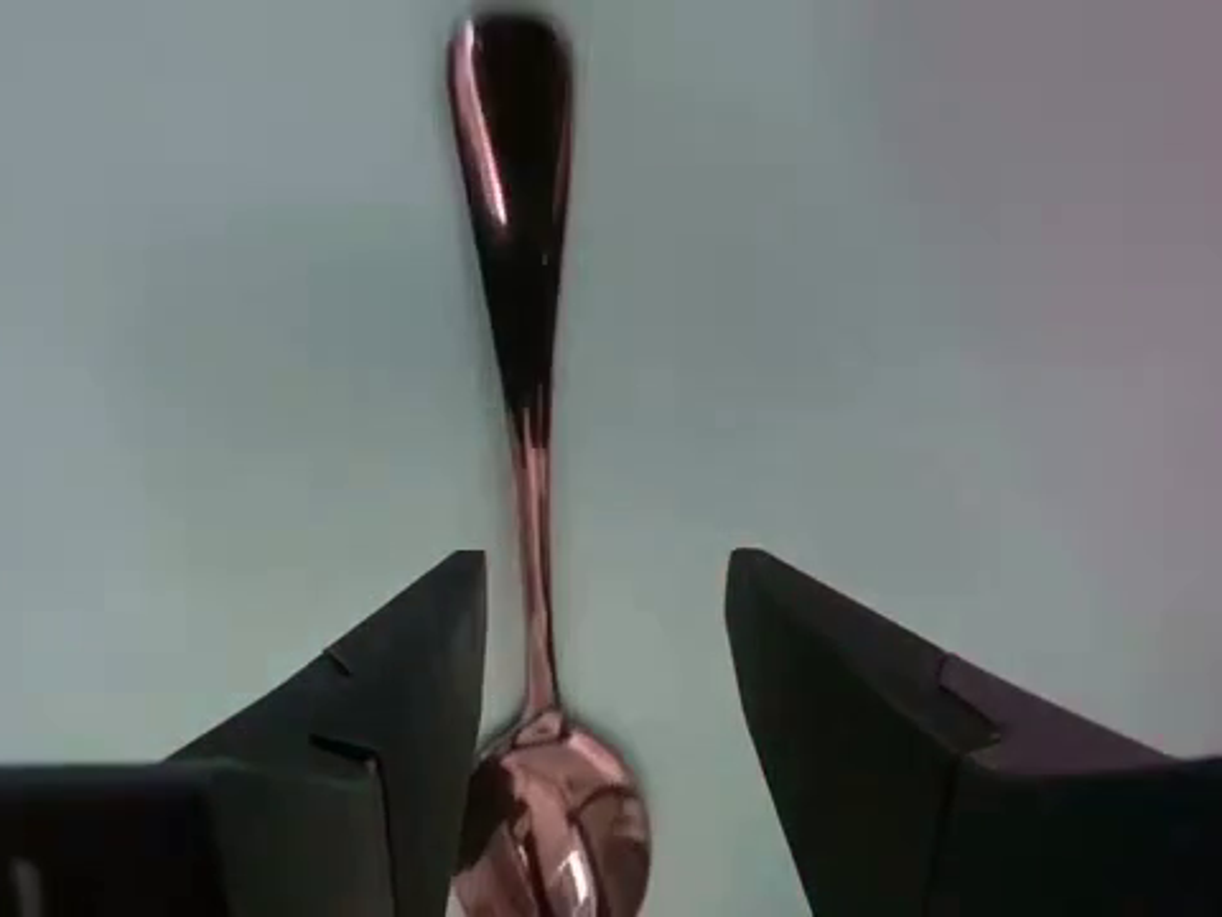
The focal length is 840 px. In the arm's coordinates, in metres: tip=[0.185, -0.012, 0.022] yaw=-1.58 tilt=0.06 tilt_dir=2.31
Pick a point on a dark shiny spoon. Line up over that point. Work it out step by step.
Dark shiny spoon: at (512, 304)
Going straight down, the gripper lands at: (622, 501)
Offset right in the image ≈ -0.017 m
Offset up in the image ≈ 0.033 m
Image right, in the arm's axes = (cos(yaw), sin(yaw)) = (cos(-1.58), sin(-1.58)) = (-0.009, -1.000)
Image up, in the arm's axes = (-sin(yaw), cos(yaw)) = (1.000, -0.009)
Move = offset right * image right + offset up * image up = -0.017 * (-0.009, -1.000) + 0.033 * (1.000, -0.009) = (0.033, 0.017) m
Goal = tip + move = (0.185, -0.012) + (0.033, 0.017) = (0.218, 0.005) m
Distance to move = sqrt(0.033^2 + 0.017^2) = 0.037 m
Lined up before moving (within 0.02 m)? 0.037 >= 0.02, so no
